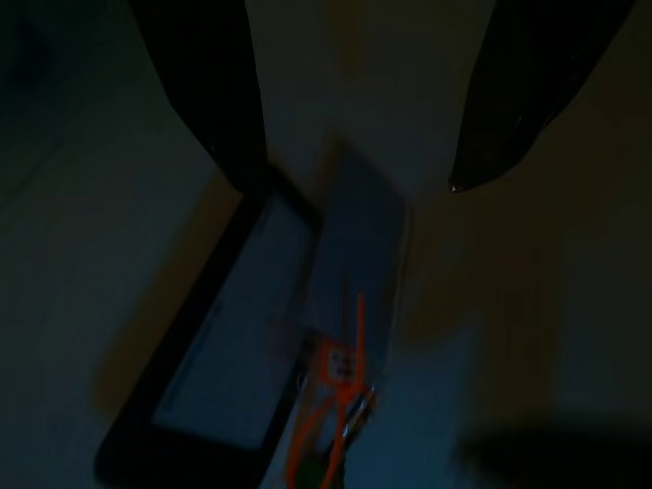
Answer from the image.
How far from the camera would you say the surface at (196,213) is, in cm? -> 15.9
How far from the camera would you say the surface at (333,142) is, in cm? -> 21.2
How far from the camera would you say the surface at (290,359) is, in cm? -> 17.9
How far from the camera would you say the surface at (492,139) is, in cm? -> 8.3
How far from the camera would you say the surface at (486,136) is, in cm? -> 8.4
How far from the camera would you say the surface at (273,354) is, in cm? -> 17.4
